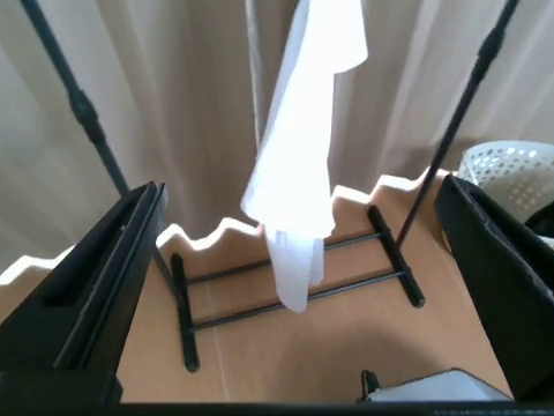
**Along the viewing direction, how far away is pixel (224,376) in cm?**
Pixel (224,376) is at a depth of 112.6 cm.

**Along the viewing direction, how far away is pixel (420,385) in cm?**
Pixel (420,385) is at a depth of 87.2 cm.

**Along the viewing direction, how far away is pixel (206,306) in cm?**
Pixel (206,306) is at a depth of 125.4 cm.

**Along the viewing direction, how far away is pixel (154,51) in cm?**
Pixel (154,51) is at a depth of 78.8 cm.

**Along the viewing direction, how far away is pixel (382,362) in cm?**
Pixel (382,362) is at a depth of 114.1 cm.

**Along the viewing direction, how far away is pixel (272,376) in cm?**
Pixel (272,376) is at a depth of 112.4 cm.

